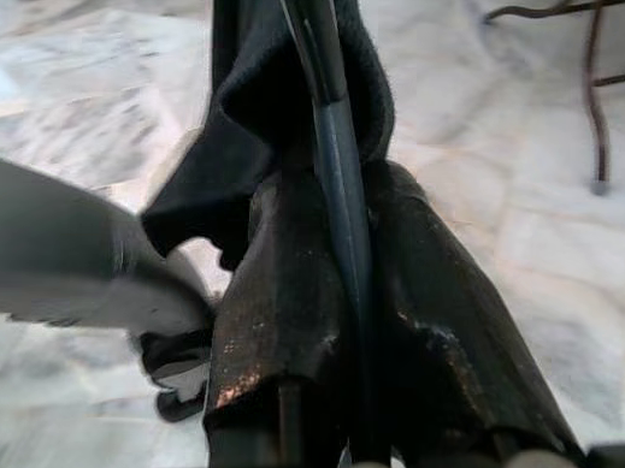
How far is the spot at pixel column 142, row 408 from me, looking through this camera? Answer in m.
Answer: 0.790
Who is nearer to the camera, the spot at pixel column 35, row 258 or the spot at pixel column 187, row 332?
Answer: spot at pixel column 35, row 258
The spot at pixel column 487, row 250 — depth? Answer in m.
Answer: 0.828
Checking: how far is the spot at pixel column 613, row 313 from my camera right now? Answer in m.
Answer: 0.789
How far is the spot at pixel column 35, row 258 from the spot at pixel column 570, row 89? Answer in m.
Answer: 1.013
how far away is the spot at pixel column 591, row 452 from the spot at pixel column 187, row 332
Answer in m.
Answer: 0.374
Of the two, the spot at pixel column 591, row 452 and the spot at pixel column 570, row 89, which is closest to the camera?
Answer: spot at pixel column 591, row 452
